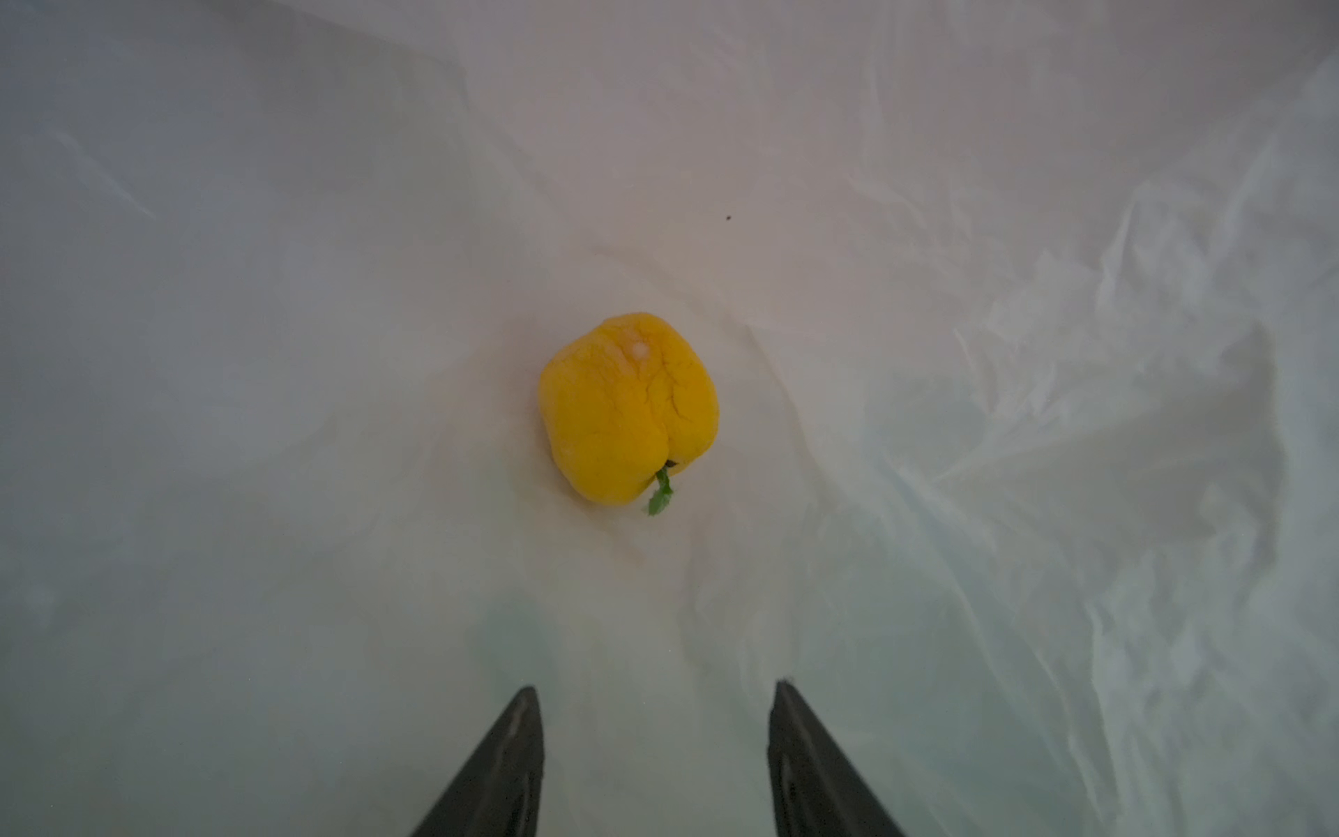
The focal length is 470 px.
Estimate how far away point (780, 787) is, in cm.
8.7
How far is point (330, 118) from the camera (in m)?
0.205
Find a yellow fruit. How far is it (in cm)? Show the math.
Position in the image: (628, 410)
Edges: (552, 454), (699, 360)
Span in pixels = sqrt((699 - 552)^2 + (454 - 360)^2) = 174 px
Actual span: about 6.4 cm
Distance = focal length * actual span / span in pixels = 470 * 6.4 / 174 = 17.3 cm
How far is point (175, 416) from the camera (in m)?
0.128
